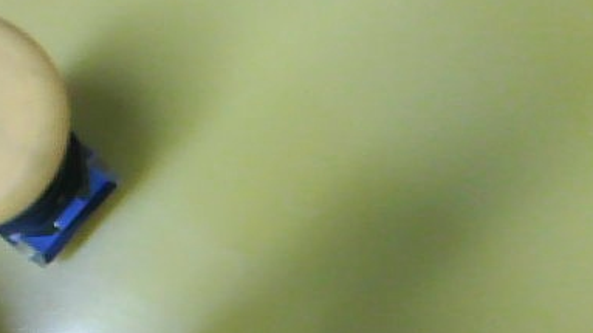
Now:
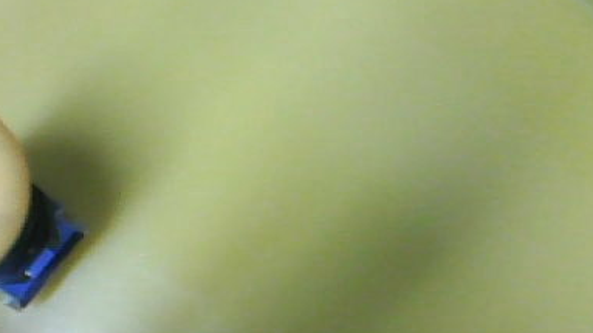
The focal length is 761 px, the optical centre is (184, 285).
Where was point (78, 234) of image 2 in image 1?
[110, 185]
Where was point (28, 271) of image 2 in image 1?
[56, 222]
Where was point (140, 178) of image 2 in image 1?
[178, 127]
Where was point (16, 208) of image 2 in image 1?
[52, 145]
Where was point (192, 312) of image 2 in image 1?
[230, 275]
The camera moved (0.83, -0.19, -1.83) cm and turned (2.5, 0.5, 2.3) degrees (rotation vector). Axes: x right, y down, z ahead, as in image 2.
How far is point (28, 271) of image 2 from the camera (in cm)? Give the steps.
In image 1: (56, 222)
Lens distortion: small
Without the rotation = (56, 222) rotated by (-2.5, -0.5, -2.3) degrees = (48, 261)
Disparity in x = 48 - 28 = 20 px
Pixels from centre = 48 - 184 = -136 px
Depth = (focal length * move right - pixels from centre * move ahead) / disparity = (761 * 0.83 - (-136) * (-1.83)) / 20 = (631.63 - 248.88) / 20 = 382.75 / 20 = 19.1 cm
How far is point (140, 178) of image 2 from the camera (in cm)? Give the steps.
In image 1: (178, 127)
Lens distortion: small
Without the rotation = (178, 127) rotated by (-2.5, -0.5, -2.3) degrees = (166, 162)
Disparity in x = 166 - 140 = 26 px
Pixels from centre = 166 - 184 = -18 px
Depth = (focal length * move right - pixels from centre * move ahead) / disparity = (761 * 0.83 - (-18) * (-1.83)) / 26 = (631.63 - 32.94) / 26 = 598.69 / 26 = 23.0 cm
